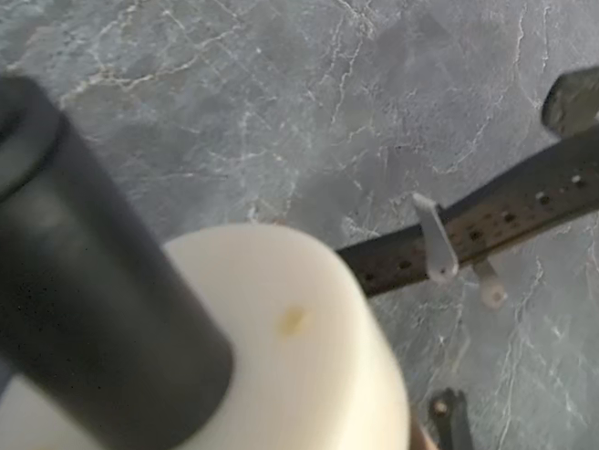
Query: Camera-to-point at x=542, y=19 range? I need it in inches.
Result: 13.4 inches
Query: How far into the scene is the point at x=213, y=155, counting from the camera? I need it in inches.
Result: 6.8 inches
Query: Need depth of the point at x=560, y=8 from the camera. I need it in inches.
Result: 14.4 inches
Query: If I'm looking through this camera, how far away is the point at x=540, y=311? I need it in inches.
Result: 9.2 inches
Query: Which one is closer to the lens, the point at x=259, y=131 or the point at x=510, y=336, in this image?
Result: the point at x=259, y=131
Query: Depth reading at the point at x=562, y=449? I need it in inches.
Result: 8.4 inches
Query: How far from the point at x=510, y=336 is the point at x=540, y=311? I need it in inches.
Result: 1.0 inches
Query: need distance the point at x=562, y=449 to the point at x=560, y=8
I need it in inches.
Result: 10.6 inches
